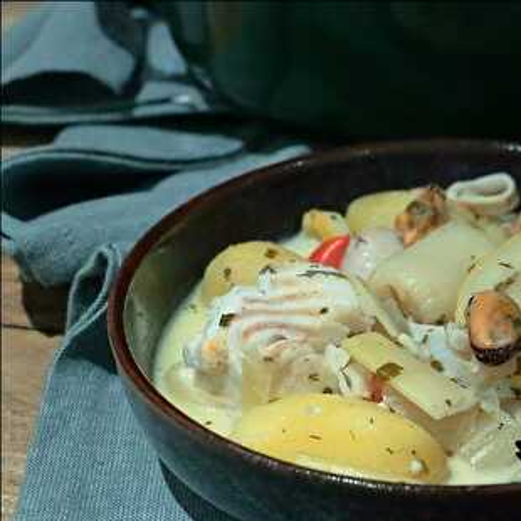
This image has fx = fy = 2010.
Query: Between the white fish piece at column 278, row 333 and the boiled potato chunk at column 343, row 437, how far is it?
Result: Straight line: 0.046 m.
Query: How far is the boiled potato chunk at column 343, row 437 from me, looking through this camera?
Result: That's 0.528 m.
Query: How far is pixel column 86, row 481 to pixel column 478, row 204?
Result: Looks like 0.160 m.
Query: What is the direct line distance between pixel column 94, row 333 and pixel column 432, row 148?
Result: They're about 0.133 m apart.
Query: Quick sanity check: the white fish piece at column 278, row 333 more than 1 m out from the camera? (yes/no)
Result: no
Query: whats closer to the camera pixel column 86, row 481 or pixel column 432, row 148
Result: Pixel column 86, row 481 is closer.
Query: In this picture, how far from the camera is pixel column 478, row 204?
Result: Looks like 0.650 m.
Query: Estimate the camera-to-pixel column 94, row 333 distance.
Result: Roughly 0.624 m.
